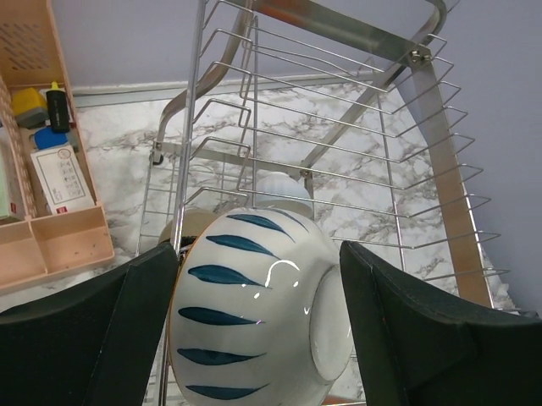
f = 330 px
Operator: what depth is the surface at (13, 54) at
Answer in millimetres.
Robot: Roughly 469 mm.
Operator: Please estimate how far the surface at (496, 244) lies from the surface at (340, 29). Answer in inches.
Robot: Roughly 30.6 in.
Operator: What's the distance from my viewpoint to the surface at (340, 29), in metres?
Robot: Roughly 0.336 m.
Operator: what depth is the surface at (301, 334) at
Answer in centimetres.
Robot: Roughly 13.5 cm.
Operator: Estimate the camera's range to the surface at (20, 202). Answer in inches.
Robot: Roughly 17.1 in.
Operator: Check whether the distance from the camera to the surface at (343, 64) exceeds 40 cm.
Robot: Yes.
